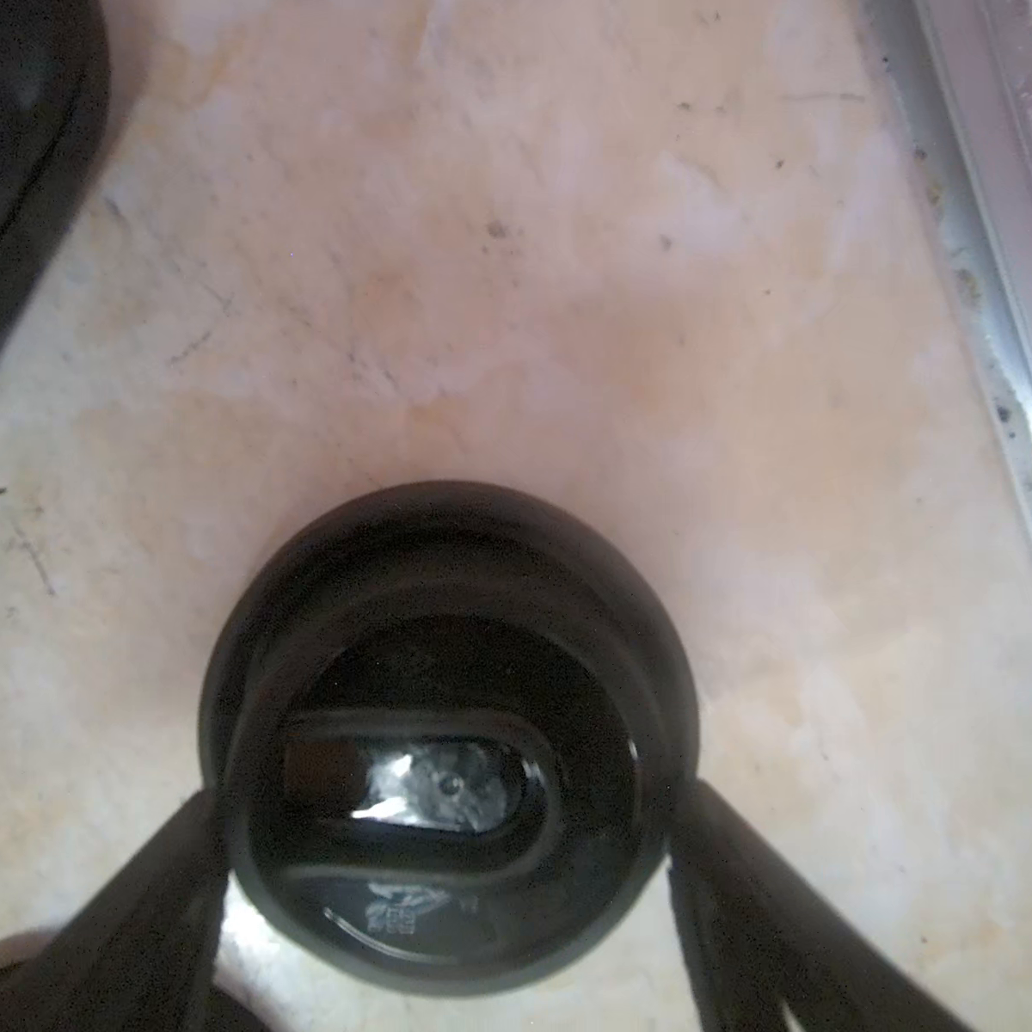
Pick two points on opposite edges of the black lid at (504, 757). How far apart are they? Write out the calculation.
Real span ~ 8.0 cm
Endpoints: (213, 653), (669, 817)
Span in pixels = sqrt((669 - 213)**2 + (817 - 653)**2) = 485 px
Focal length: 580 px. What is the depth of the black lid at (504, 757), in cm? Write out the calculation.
Distance = focal length * real span / span in pixels = 580 * 8.0 / 485 = 9.6 cm
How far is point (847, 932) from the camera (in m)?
0.07
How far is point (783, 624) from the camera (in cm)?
10.7
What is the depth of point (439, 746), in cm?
9.3
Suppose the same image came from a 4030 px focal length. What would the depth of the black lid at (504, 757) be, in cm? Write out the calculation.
Distance = focal length * real span / span in pixels = 4030 * 8.0 / 485 = 66.5 cm
